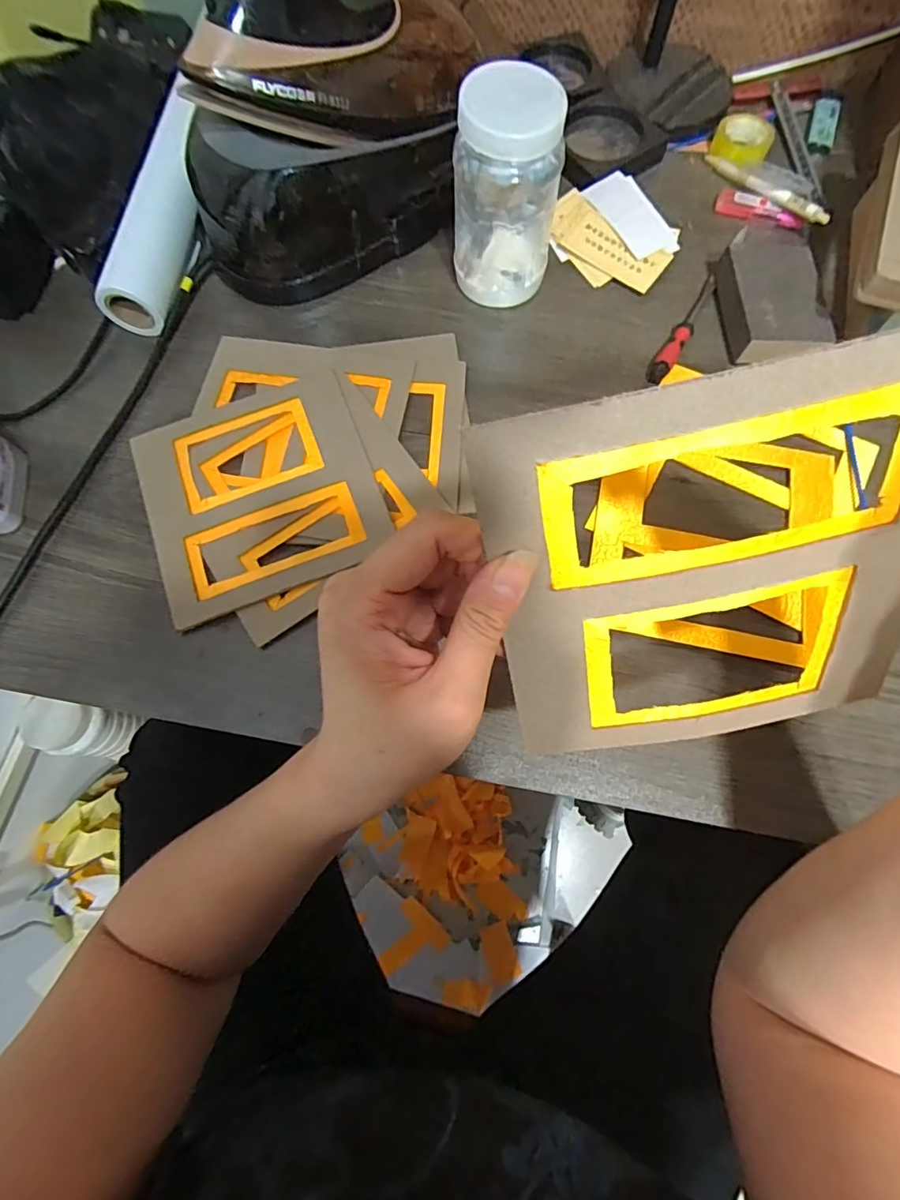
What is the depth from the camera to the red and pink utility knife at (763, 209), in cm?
45.7
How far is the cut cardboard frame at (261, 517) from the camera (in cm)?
38.1
